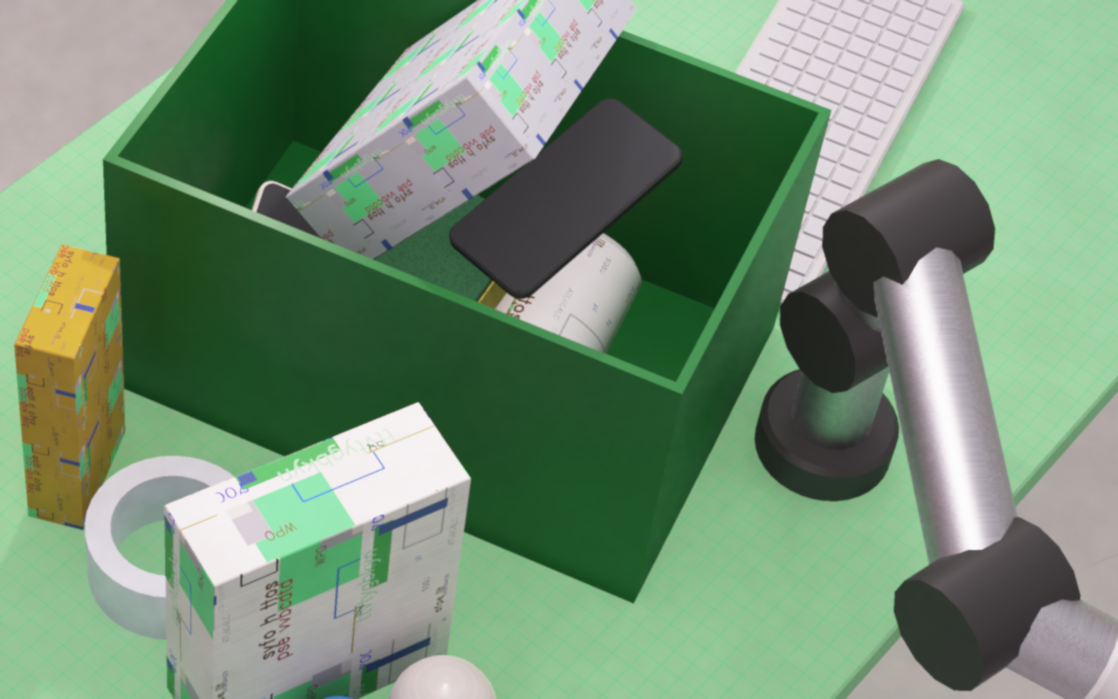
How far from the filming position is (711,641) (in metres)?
1.708

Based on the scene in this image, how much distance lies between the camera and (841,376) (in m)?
1.683

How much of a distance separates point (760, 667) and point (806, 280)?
1.047 feet

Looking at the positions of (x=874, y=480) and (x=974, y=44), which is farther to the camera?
(x=974, y=44)

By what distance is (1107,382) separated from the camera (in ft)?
6.164

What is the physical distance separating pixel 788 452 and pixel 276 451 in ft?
1.107

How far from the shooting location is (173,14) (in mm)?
3146

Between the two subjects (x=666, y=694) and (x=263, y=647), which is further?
(x=666, y=694)

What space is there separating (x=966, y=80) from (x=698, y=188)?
1.147 feet

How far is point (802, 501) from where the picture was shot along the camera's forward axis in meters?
1.785

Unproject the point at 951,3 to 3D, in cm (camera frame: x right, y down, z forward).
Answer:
(30.6, -27.0, 208.4)

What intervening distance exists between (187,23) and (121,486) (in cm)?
154.5

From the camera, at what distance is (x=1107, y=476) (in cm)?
286.0

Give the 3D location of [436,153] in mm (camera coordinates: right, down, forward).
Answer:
(-73, -116, 1582)

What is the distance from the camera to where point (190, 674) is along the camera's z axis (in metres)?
1.579

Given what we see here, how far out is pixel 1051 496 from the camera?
283.5 cm

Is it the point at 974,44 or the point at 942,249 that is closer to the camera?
the point at 942,249

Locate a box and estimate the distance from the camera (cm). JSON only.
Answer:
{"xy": [455, 117], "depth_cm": 156.4}
